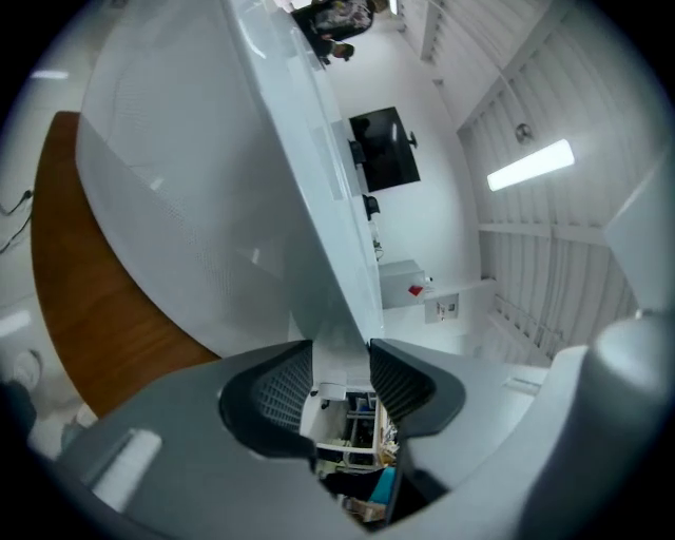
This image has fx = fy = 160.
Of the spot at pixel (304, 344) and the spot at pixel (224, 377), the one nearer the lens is the spot at pixel (224, 377).
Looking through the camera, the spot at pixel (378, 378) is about 3.4 inches away.
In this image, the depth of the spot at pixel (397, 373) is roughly 2.7 inches.
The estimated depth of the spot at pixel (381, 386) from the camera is 3.2 inches.
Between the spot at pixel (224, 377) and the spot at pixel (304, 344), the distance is 2.0 inches.
